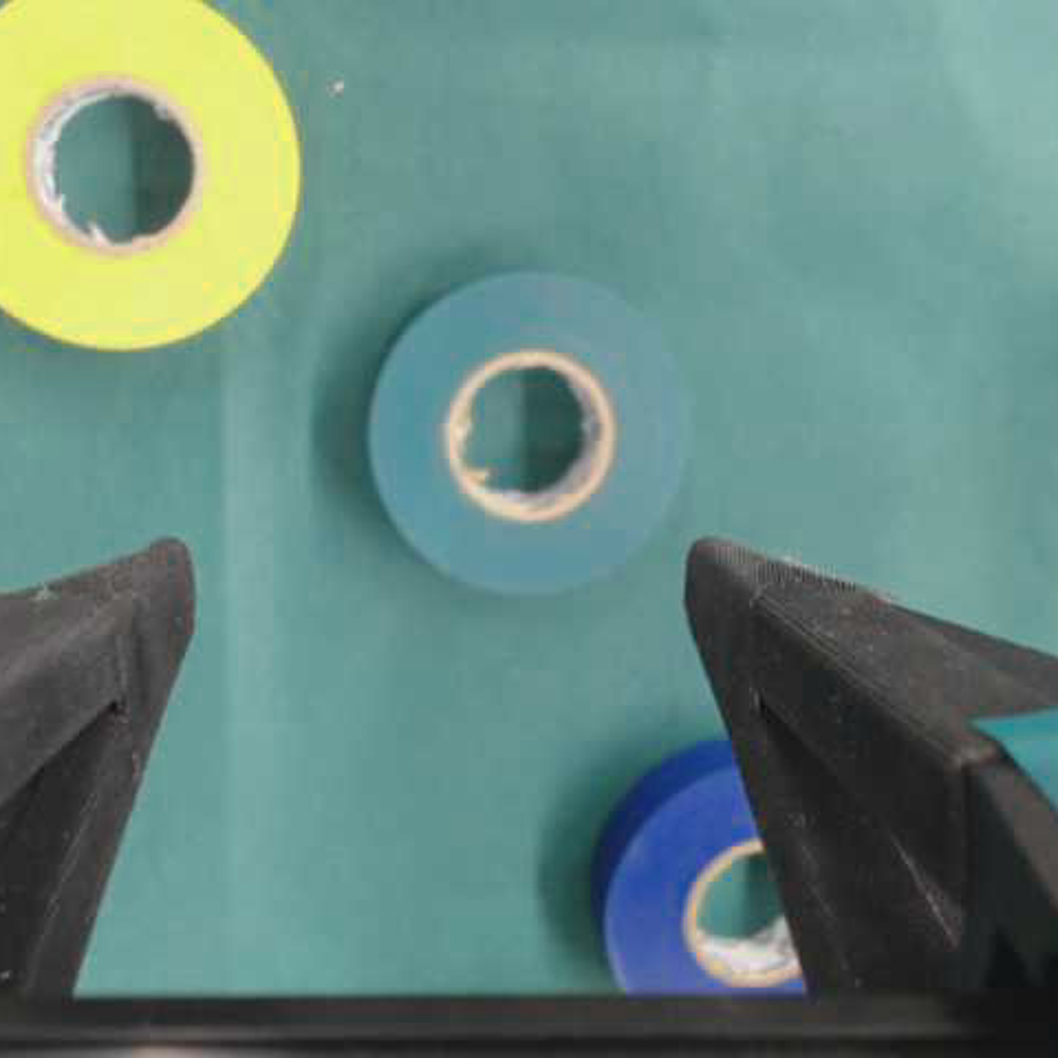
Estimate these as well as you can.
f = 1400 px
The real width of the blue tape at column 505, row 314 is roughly 7.0 centimeters.
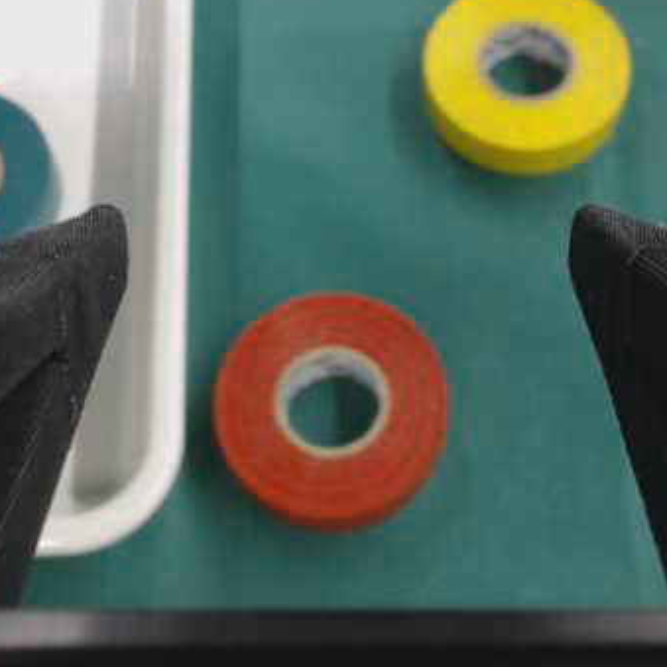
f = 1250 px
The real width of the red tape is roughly 7.3 centimeters.
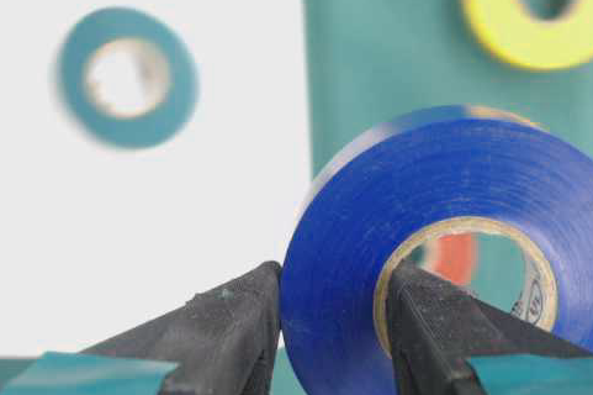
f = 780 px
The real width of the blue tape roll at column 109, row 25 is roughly 6.9 centimeters.
